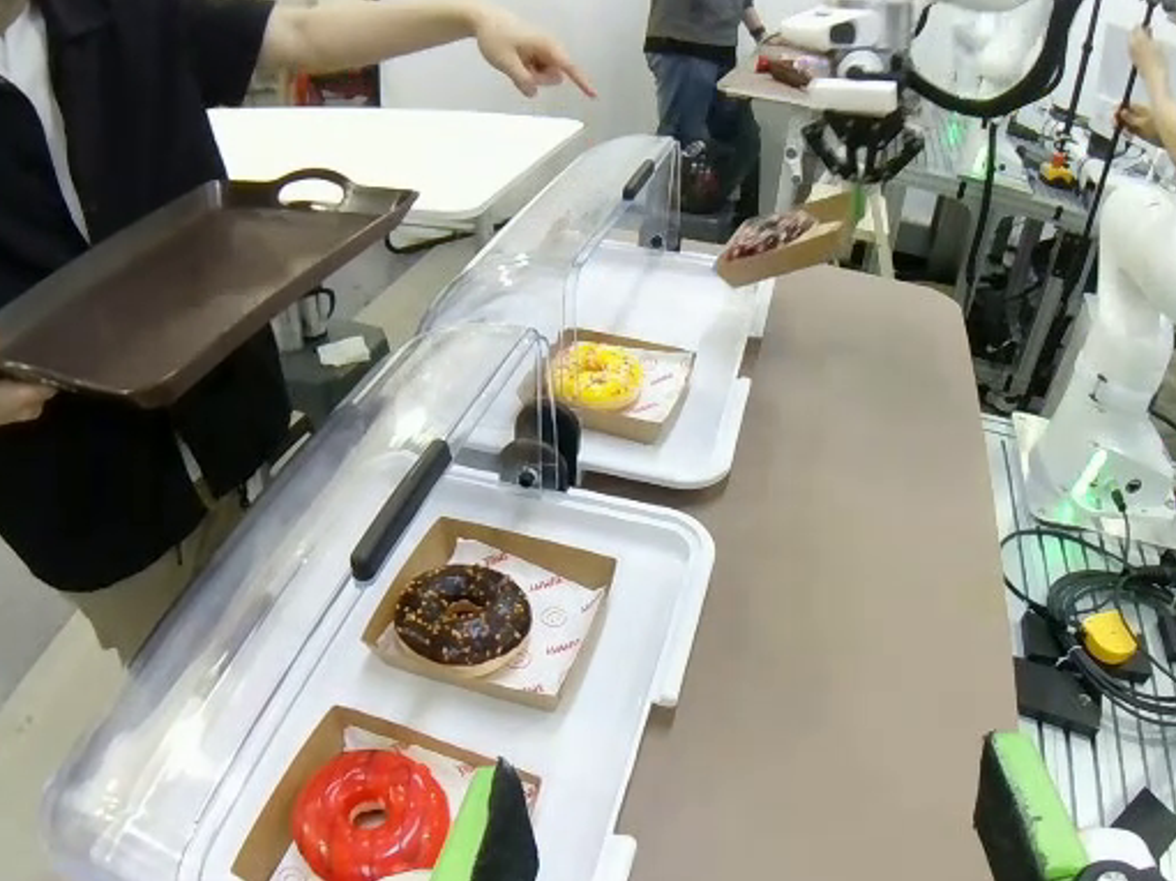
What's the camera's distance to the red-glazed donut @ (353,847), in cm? 40.6
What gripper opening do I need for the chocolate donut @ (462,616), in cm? 9.0
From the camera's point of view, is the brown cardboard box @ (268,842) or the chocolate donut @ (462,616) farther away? chocolate donut
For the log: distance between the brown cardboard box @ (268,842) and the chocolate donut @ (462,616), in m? 0.197
